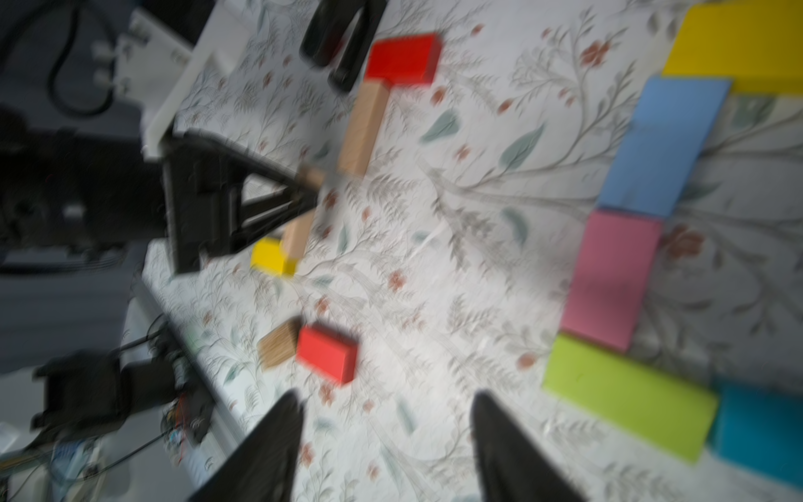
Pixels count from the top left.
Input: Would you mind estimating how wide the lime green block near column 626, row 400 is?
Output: I'd estimate 0.030 m.
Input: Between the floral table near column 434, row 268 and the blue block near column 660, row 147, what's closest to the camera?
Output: The blue block sits closer.
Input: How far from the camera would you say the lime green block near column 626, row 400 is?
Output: Its depth is about 0.133 m.
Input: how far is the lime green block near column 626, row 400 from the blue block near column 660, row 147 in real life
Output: They're about 0.112 m apart.
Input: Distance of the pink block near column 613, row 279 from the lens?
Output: Somewhere near 0.138 m.
